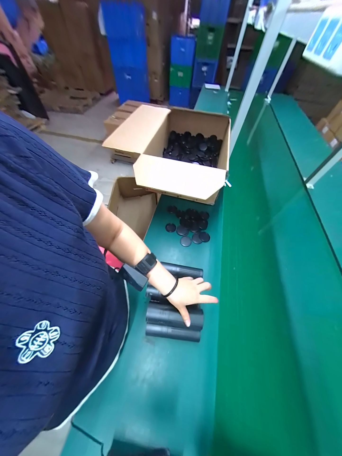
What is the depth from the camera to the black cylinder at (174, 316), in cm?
43.6
